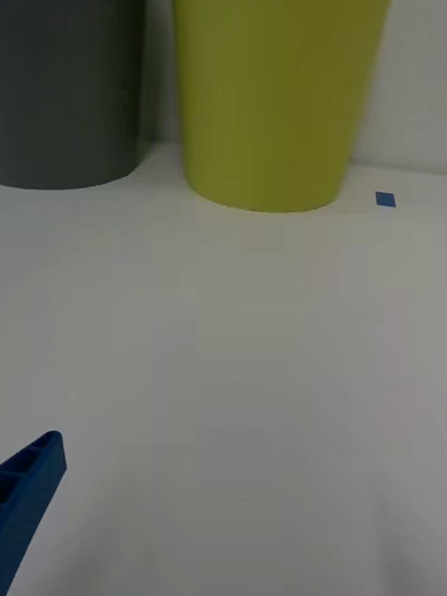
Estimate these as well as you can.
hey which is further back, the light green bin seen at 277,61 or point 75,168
point 75,168
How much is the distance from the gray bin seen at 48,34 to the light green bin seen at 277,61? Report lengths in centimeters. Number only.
17.7
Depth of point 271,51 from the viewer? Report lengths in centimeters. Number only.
39.2
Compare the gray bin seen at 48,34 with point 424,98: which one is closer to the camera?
gray bin seen at 48,34
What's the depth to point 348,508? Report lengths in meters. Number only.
0.218
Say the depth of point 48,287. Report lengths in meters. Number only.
0.350
